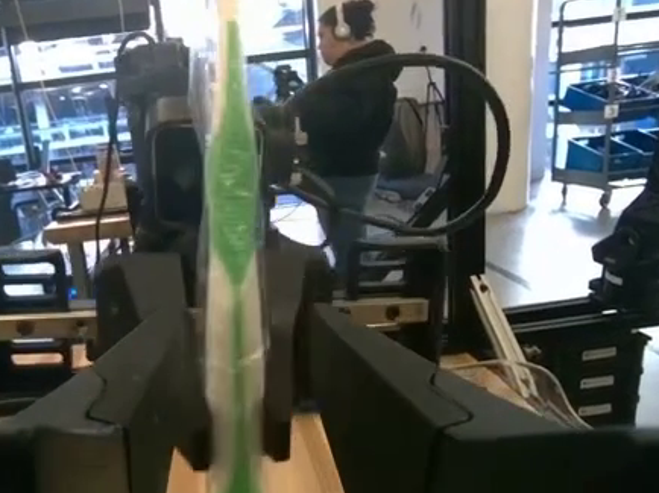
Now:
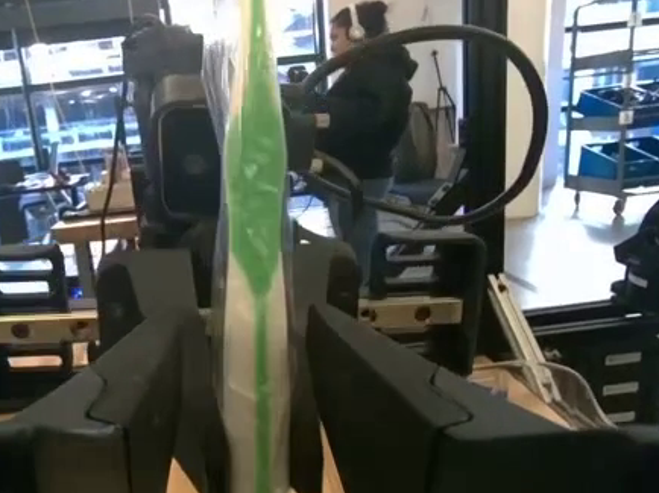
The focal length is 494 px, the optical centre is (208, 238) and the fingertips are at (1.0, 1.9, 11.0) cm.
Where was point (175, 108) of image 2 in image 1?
[166, 128]
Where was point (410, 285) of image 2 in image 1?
[381, 288]
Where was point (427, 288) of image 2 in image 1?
[397, 290]
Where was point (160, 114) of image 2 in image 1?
[152, 133]
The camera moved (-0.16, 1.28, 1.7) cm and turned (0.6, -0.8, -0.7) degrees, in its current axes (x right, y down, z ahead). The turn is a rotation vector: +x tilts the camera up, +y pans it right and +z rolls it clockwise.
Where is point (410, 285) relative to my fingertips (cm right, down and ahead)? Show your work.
Match in image 1: (381, 288)
Lens distortion: small
With the camera's turn undone = (381, 288) rotated by (-0.6, 0.8, 0.7) degrees = (388, 296)
Parallax in x = 388 - 410 = -22 px
Pixels from centre = 388 - 208 = 180 px
Depth = (focal length * move right - pixels from centre * move ahead) / parallax = (494 * (-0.16) - 180 * 1.7) / (-22) = (-79.04 - 306) / (-22) = -385.04 / (-22) = 17.5 cm
Right of the camera = (x - centre x) * depth / focal length = (410 - 208) * 17.5 / 494 = 7.2 cm
Down from the camera = (y - centre y) * depth / focal length = (285 - 238) * 17.5 / 494 = 1.7 cm
From the fingertips = (right, down, depth) - fingertips = (7.2, 1.7, 17.5) - (1.0, 1.9, 11.0) = (6.2, -0.2, 6.5) cm
Between the fingers? no
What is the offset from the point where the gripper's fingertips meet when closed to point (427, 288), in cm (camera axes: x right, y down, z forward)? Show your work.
Match in image 1: (397, 290)
Lens distortion: small
With the camera's turn undone = (397, 290) rotated by (-0.6, 0.8, 0.7) degrees = (404, 298)
Parallax in x = 404 - 427 = -23 px
Pixels from centre = 404 - 208 = 196 px
Depth = (focal length * move right - pixels from centre * move ahead) / parallax = (494 * (-0.16) - 196 * 1.7) / (-23) = (-79.04 - 333.2) / (-23) = -412.24 / (-23) = 17.9 cm
Right of the camera = (x - centre x) * depth / focal length = (427 - 208) * 17.9 / 494 = 7.9 cm
Down from the camera = (y - centre y) * depth / focal length = (288 - 238) * 17.9 / 494 = 1.8 cm
From the fingertips = (right, down, depth) - fingertips = (7.9, 1.8, 17.9) - (1.0, 1.9, 11.0) = (6.9, -0.1, 6.9) cm
Between the fingers? no
